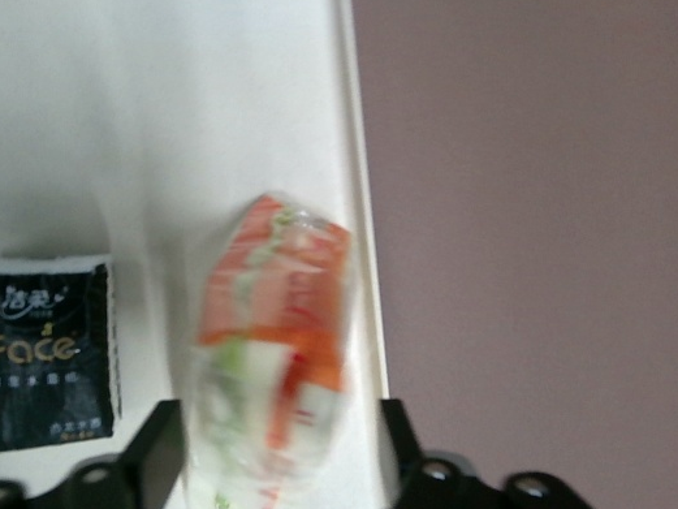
Can you measure the black packet located at <37, 356> to the sandwich located at <271, 367>, in centimeters? 10.5
Of the two, the spot at pixel <142, 180> and the sandwich located at <271, 367>, which is closest to the camera? sandwich located at <271, 367>
What's the distance from my viewpoint to the black packet located at <37, 356>, in centimeters? 18.8
which one closer to camera, the spot at pixel <562, 136> or the spot at pixel <176, 389>? spot at pixel <176, 389>
Which is farther from the spot the photo was taken from, the spot at pixel <461, 481> or the spot at pixel <221, 192>? spot at pixel <221, 192>
How far away does the spot at pixel <228, 35> sit from the point where this was shot, in centimeters? 22.5
What depth does the camera see the spot at pixel <201, 250> at, in centimeters? 22.9
